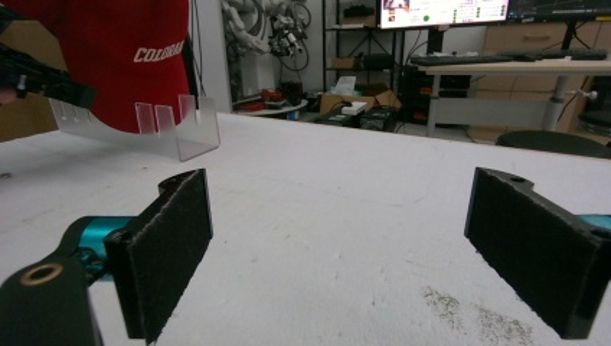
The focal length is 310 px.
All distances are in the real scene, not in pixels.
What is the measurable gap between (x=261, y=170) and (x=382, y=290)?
20.0 cm

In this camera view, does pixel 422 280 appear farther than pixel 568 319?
Yes

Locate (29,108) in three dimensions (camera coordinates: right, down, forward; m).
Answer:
(-1.394, -0.321, 1.571)

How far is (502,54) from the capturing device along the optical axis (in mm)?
1428

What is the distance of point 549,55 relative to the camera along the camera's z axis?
4.506ft

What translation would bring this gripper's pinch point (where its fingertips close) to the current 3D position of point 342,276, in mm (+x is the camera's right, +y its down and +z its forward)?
(13, 56, 77)

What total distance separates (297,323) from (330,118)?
1.62 m

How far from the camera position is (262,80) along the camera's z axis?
3.22 m

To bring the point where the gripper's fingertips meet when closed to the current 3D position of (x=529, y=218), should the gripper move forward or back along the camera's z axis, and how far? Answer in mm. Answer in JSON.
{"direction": "back", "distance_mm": 37}

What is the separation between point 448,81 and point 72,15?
8.399ft

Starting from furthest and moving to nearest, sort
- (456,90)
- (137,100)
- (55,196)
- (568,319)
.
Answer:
1. (456,90)
2. (137,100)
3. (55,196)
4. (568,319)

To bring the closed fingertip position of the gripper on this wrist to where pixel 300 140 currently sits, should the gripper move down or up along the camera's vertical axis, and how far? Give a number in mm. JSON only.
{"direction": "up", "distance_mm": 50}

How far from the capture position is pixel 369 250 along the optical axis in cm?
21.2

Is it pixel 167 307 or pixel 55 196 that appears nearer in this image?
pixel 167 307

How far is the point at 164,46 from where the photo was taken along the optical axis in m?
0.35

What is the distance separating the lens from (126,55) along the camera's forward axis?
33.3 cm

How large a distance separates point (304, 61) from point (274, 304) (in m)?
3.56

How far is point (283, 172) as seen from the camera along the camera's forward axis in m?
0.34

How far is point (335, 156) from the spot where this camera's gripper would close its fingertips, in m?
0.26

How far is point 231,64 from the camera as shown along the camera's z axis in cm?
307.3

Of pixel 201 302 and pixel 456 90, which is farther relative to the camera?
pixel 456 90

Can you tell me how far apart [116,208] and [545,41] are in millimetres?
2547

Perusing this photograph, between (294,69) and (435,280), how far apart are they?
3.60 meters

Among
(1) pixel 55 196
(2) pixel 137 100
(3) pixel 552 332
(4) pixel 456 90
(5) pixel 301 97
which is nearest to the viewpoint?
(3) pixel 552 332

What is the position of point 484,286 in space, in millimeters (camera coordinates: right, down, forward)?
(103, 65, 178)

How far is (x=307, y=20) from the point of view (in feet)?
10.71

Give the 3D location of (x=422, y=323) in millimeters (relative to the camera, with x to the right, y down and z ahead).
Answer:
(59, 76, 157)
